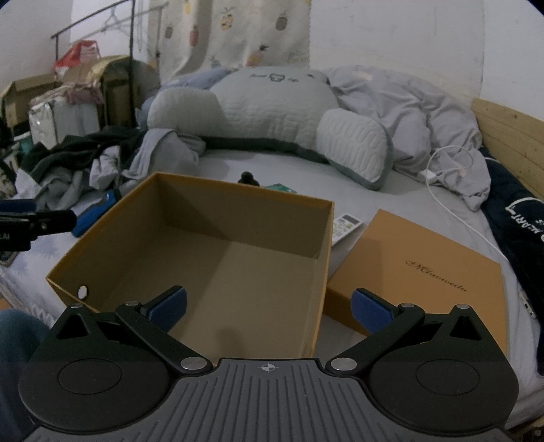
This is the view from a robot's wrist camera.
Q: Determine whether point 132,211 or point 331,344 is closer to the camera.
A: point 331,344
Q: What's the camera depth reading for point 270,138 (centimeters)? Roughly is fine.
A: 75 cm
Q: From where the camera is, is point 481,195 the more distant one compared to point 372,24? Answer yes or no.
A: no
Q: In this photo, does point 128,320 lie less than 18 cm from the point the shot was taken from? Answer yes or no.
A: yes
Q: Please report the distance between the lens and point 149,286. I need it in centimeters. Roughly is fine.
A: 34 cm
